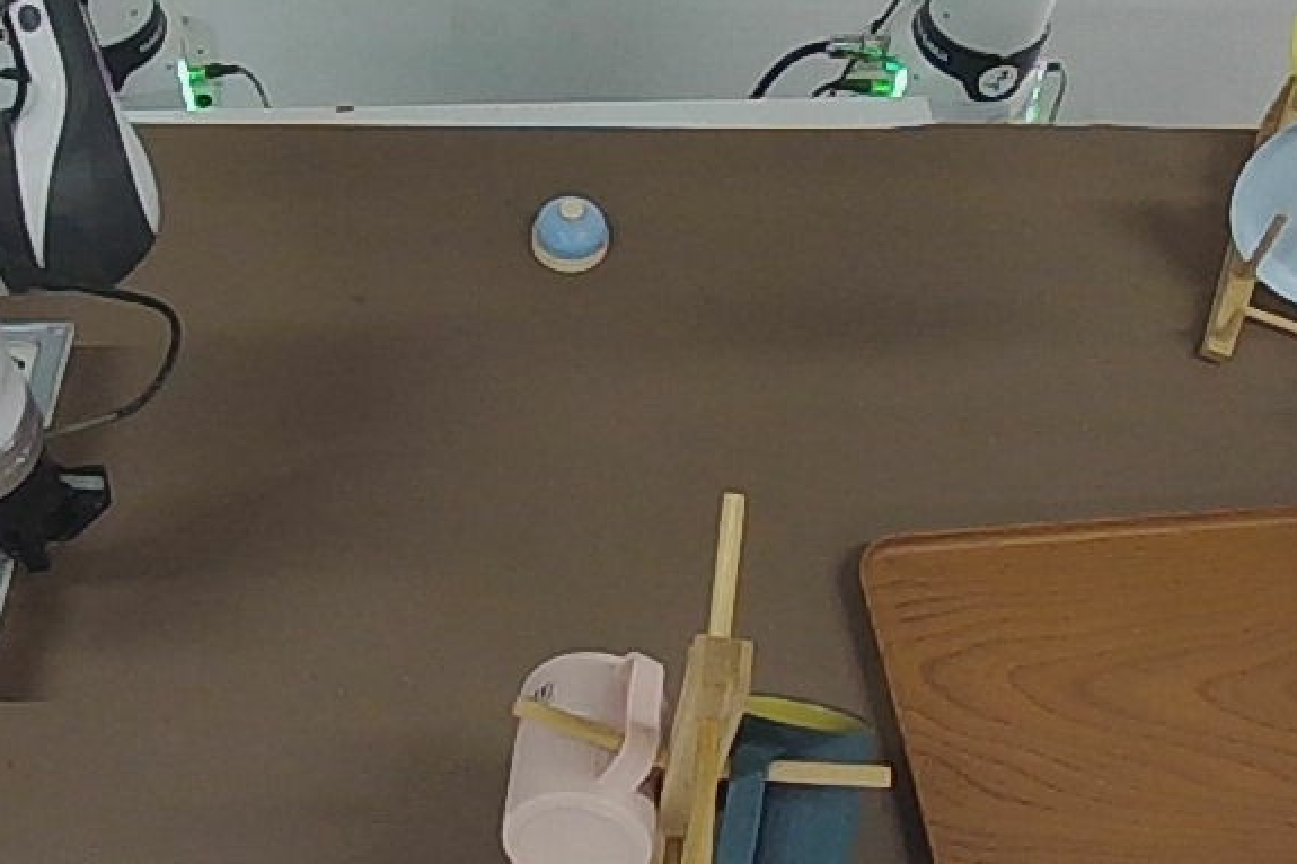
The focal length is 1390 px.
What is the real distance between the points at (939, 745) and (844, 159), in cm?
55.0
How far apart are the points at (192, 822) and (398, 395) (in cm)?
35.1
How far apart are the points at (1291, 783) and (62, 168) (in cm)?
84.3
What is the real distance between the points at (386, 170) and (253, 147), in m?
0.122
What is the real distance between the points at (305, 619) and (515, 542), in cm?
15.8
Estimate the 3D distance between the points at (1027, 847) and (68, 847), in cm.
60.1
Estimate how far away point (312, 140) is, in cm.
123.6
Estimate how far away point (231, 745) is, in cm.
91.0
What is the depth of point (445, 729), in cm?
91.8
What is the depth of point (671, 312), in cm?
113.0
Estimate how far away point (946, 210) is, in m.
1.194
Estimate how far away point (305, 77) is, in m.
1.980
